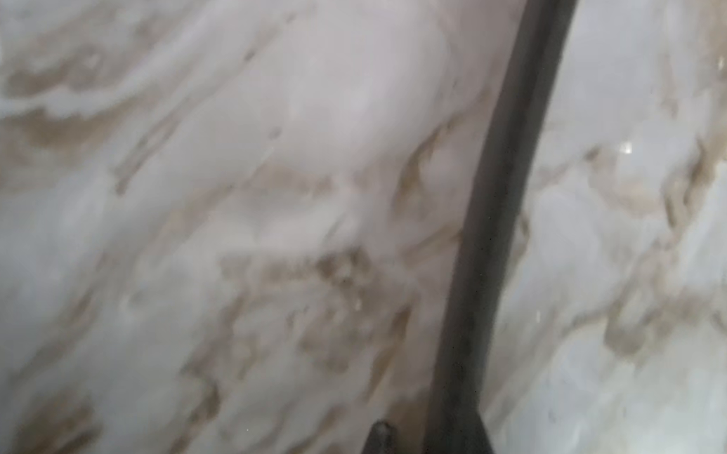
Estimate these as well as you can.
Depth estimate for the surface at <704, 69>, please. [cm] The camera is 9.3 cm from the surface at <704, 69>.
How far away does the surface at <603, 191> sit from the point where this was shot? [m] The depth is 0.095 m.
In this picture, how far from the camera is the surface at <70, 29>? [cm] Roughly 10.8 cm.
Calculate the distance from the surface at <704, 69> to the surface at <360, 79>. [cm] Somewhere around 7.5 cm.
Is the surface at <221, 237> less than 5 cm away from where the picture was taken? No.
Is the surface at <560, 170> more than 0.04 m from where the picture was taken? Yes.
